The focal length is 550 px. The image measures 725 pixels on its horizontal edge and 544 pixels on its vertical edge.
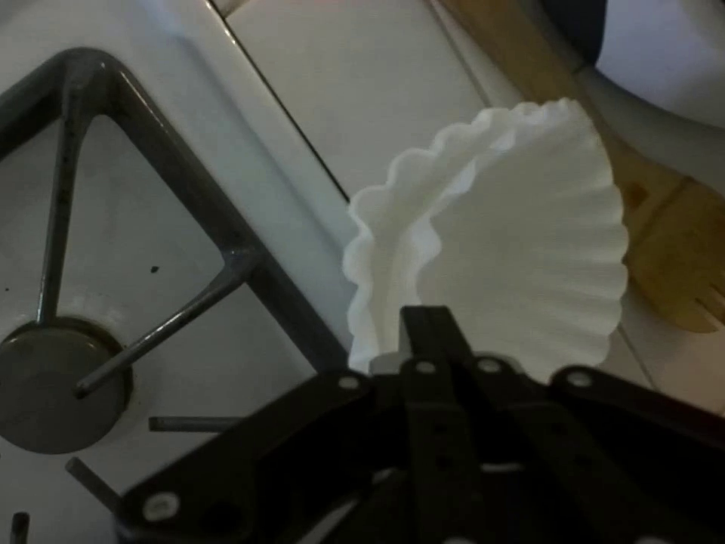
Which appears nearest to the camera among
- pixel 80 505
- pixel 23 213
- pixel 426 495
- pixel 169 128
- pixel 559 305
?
pixel 426 495

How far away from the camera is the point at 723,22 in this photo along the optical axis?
0.22 metres

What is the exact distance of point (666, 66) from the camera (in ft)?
0.80

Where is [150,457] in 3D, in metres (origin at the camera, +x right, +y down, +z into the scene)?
(-0.122, 0.107, 0.313)

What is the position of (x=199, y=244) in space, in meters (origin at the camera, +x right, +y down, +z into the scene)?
(-0.087, -0.015, 0.290)

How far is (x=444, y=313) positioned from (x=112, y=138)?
19.4 cm

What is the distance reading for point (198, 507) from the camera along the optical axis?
84 millimetres

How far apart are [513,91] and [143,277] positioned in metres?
0.21

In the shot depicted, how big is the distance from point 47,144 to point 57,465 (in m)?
0.18

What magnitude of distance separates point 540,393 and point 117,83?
211mm

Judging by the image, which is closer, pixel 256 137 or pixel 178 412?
pixel 256 137

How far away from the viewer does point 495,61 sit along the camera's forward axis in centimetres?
26.3

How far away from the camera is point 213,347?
0.30m

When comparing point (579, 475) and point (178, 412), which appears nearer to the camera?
point (579, 475)

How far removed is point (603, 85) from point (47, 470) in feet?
1.17

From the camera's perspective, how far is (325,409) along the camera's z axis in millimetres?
109

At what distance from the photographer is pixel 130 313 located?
293 millimetres

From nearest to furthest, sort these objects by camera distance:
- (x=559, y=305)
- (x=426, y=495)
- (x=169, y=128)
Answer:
(x=426, y=495) → (x=559, y=305) → (x=169, y=128)

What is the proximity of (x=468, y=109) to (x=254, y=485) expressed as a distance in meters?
0.22

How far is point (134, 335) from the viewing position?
11.61 inches

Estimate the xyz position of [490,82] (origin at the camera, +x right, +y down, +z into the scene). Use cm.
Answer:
(6.1, -9.0, 26.8)

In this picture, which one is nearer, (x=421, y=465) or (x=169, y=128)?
(x=421, y=465)

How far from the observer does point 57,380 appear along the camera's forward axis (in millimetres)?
265
